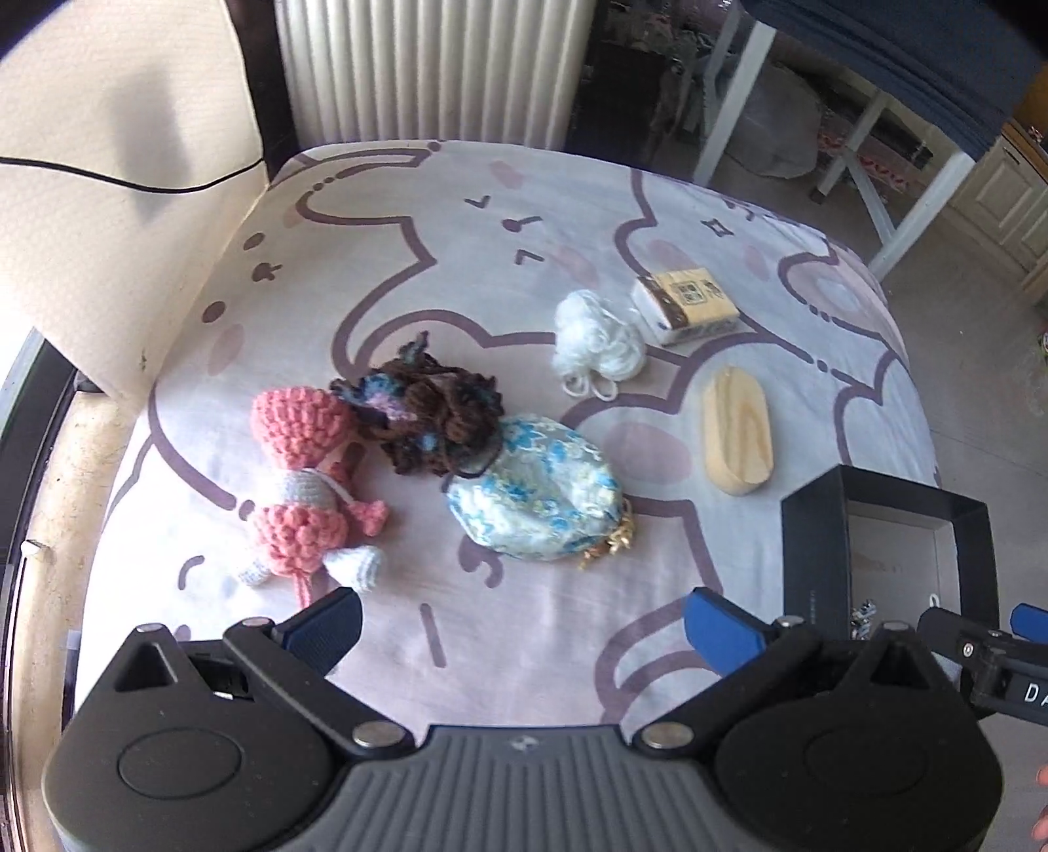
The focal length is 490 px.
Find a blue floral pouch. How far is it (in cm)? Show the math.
Pixel: (547, 498)
Edges: (494, 460), (605, 552)
Apparent size = sqrt((605 - 494)^2 + (552 - 460)^2) = 144 px
Physical size ≈ 8.3 cm
Depth = focal length * physical size / apparent size = 490 * 8.3 / 144 = 28.2 cm
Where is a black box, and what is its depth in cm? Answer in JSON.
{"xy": [860, 533], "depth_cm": 31.7}
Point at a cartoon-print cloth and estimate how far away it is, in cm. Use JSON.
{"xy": [369, 246], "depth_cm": 37.3}
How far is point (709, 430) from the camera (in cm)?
32.0
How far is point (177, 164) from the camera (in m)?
0.267
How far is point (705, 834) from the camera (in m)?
0.041
